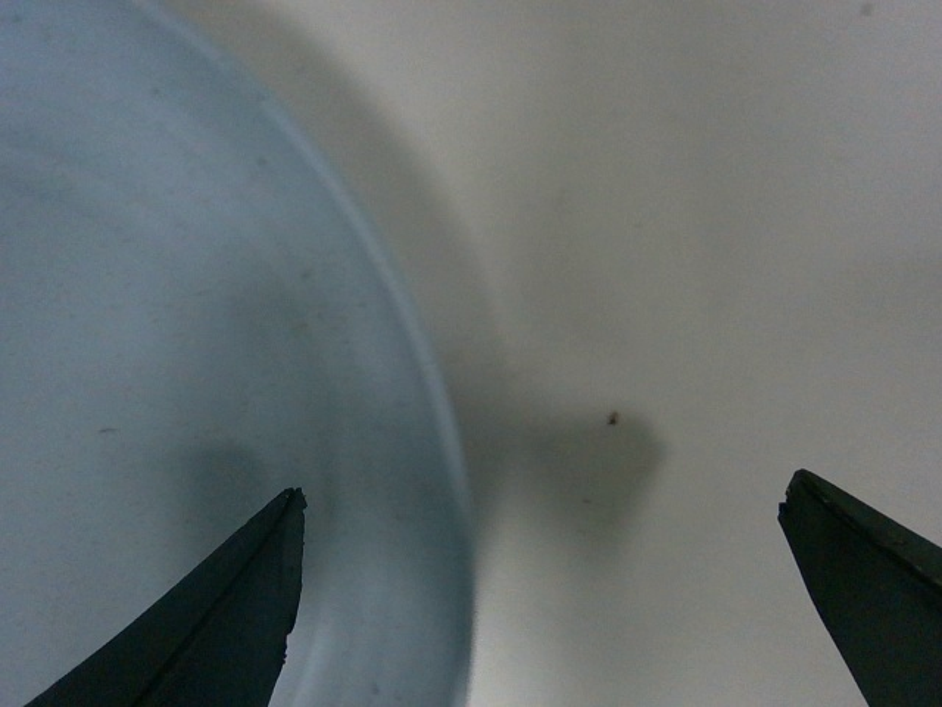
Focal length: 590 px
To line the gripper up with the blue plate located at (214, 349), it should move 2.2 inches to the left and 0.6 inches up.
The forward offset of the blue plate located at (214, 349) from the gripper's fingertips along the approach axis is 0.8 inches.
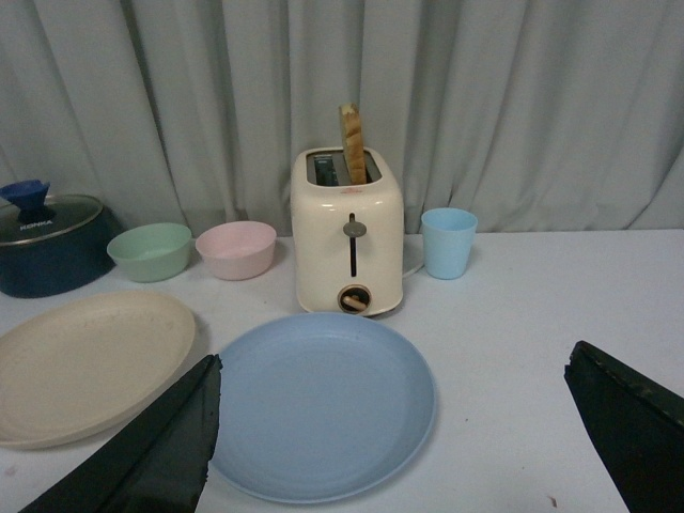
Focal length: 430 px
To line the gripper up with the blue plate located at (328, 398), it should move 0.9 inches to the left and 10.1 inches down.
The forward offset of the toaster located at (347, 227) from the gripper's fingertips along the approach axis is 13.0 inches.
